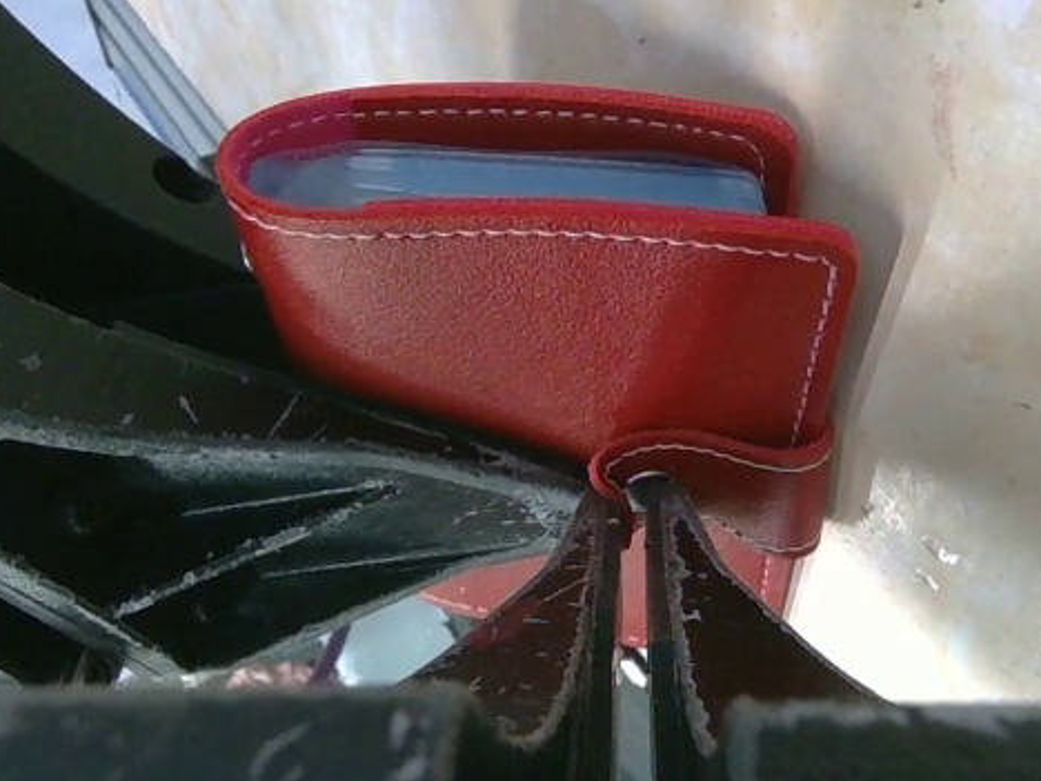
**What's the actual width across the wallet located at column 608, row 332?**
Roughly 2.1 inches.

